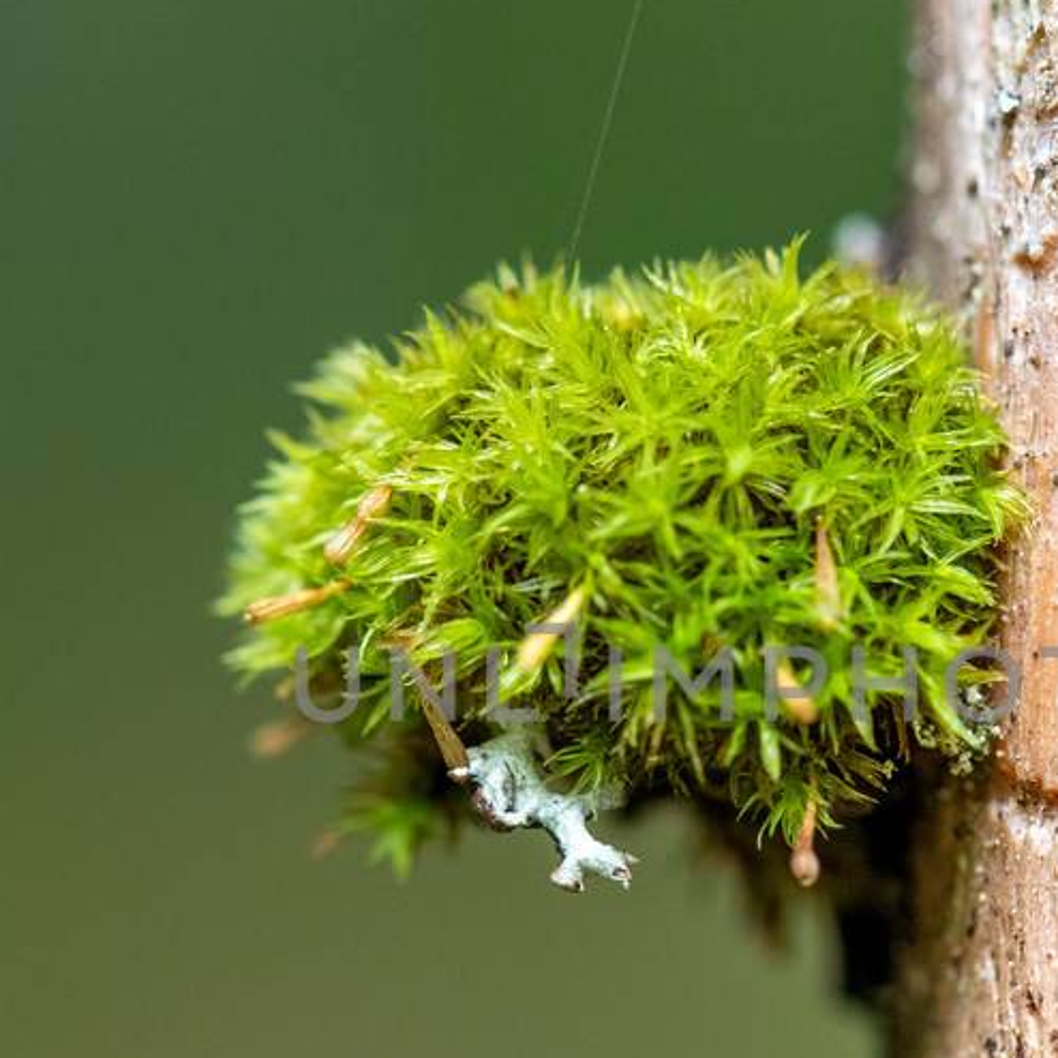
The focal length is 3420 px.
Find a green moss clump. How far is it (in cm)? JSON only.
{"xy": [632, 547], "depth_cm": 12.8}
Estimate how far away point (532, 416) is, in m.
0.130
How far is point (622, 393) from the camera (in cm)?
13.0
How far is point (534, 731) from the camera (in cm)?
13.1
